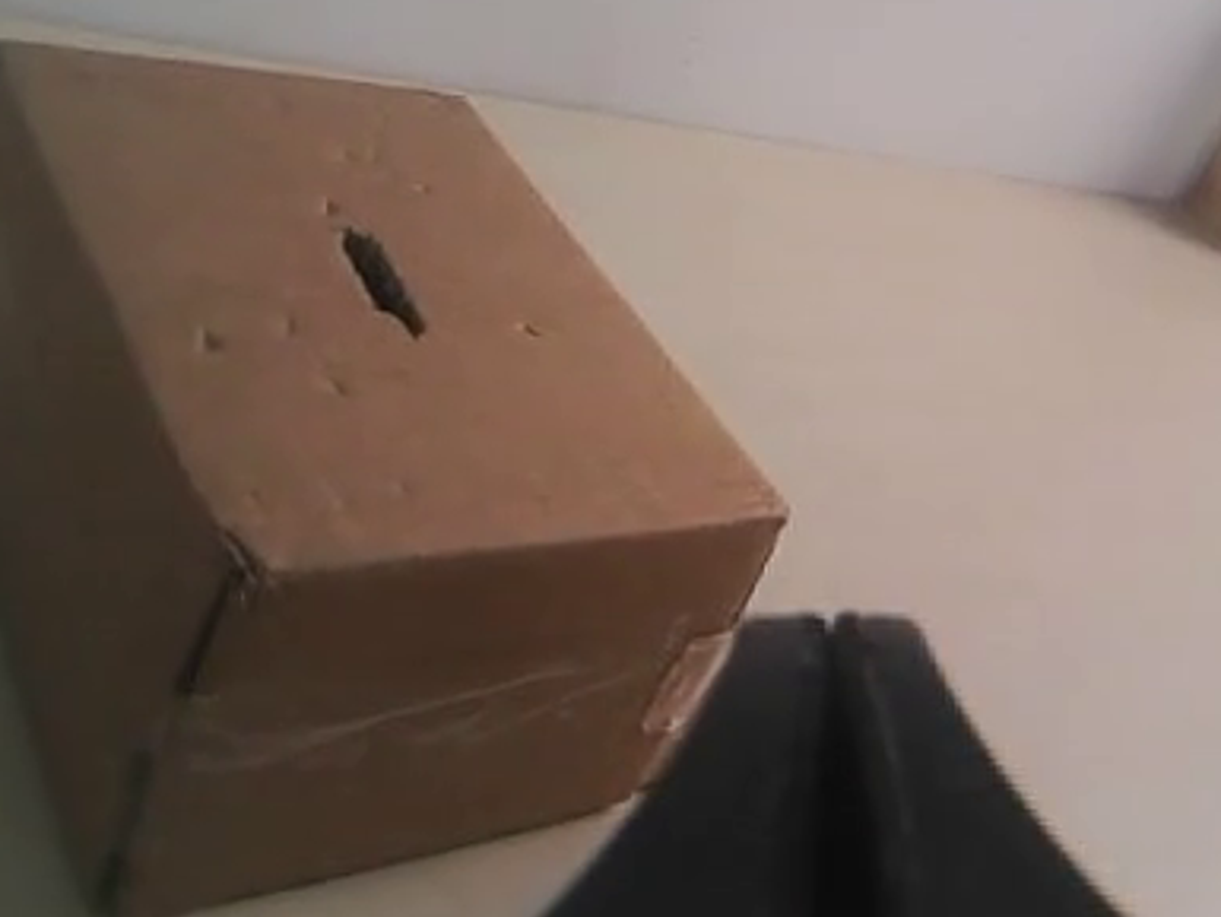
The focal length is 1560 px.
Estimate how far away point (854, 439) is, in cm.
61.8
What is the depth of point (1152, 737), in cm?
53.7
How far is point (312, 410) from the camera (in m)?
0.320
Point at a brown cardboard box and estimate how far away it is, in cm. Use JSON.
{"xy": [366, 528], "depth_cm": 29.8}
